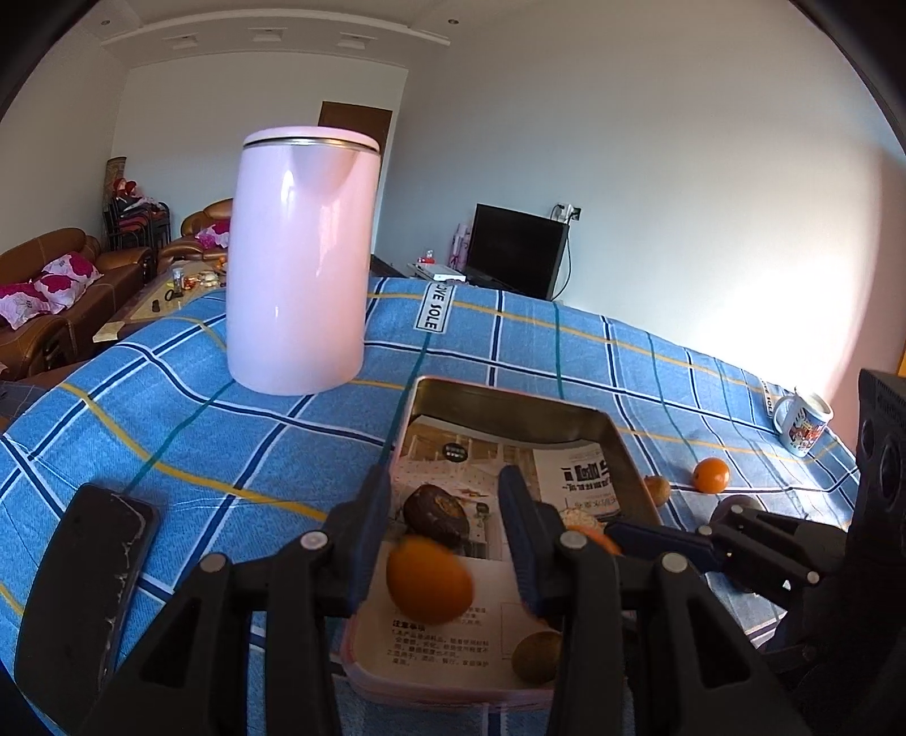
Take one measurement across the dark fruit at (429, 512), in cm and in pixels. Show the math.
Physical span ≈ 3.5 cm
Opposite edges: (404, 501), (469, 530)
Apparent span = √((469 − 404)² + (530 − 501)²) = 71 px
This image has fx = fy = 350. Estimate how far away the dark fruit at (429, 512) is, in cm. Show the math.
Depth = focal length × physical span ÷ apparent span = 350 × 3.5 ÷ 71 = 17.3 cm
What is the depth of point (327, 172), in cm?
19.7
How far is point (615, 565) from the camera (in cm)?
6.5
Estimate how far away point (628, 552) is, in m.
0.128
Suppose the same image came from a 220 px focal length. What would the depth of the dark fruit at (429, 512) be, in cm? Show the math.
Depth = focal length × physical span ÷ apparent span = 220 × 3.5 ÷ 71 = 10.8 cm
